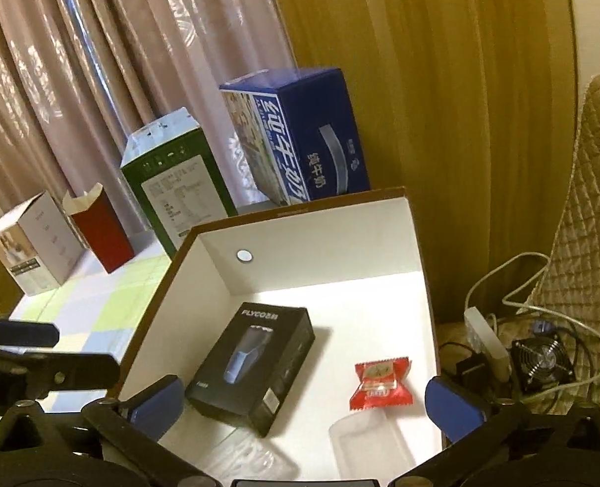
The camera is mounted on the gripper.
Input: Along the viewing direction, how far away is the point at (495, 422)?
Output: 7.0 cm
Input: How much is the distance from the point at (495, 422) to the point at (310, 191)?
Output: 41.8 cm
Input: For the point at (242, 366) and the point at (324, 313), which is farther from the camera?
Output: The point at (324, 313)
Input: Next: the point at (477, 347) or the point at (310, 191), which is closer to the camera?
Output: The point at (310, 191)
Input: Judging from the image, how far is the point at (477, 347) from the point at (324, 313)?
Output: 37.1 cm
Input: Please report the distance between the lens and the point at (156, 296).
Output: 34.0 cm
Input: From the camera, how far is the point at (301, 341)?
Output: 36.1 cm
